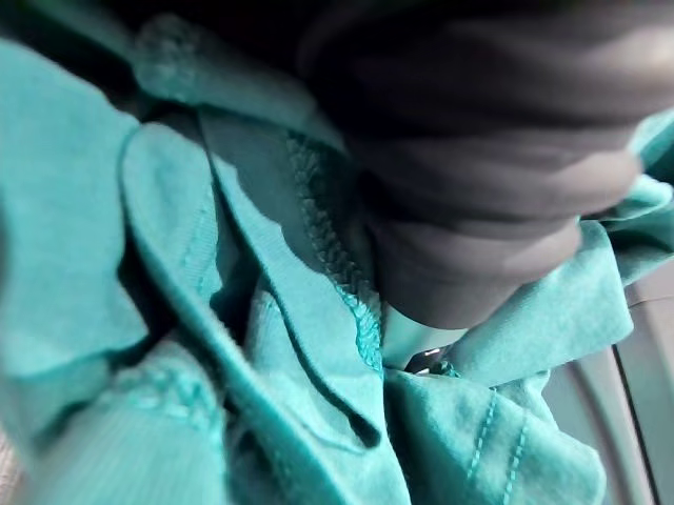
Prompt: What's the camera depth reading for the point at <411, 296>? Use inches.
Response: 2.8 in.

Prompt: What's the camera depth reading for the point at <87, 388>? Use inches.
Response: 2.0 in.

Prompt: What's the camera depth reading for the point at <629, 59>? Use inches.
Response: 1.6 in.

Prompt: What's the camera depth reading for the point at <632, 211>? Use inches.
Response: 3.3 in.

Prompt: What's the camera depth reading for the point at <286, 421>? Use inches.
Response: 2.2 in.

